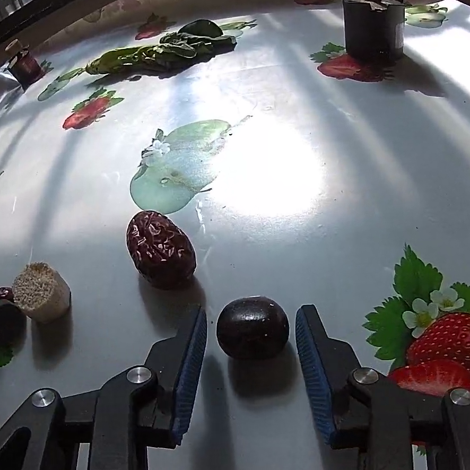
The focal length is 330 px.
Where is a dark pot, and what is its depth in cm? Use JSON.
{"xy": [374, 26], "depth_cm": 22.5}
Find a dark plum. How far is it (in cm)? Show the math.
Pixel: (252, 328)
Edge pixels: (216, 328), (289, 328)
Size in pixels = 289 - 216 = 73 px
Real size ≈ 2.7 cm
Depth = focal length · real size / size in pixels = 330 · 2.7 / 73 = 12.2 cm
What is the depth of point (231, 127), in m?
0.222
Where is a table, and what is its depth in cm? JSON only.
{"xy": [359, 180], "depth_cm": 16.9}
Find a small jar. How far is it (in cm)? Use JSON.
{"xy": [24, 66], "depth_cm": 47.1}
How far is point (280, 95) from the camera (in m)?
0.237
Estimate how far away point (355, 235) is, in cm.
14.8
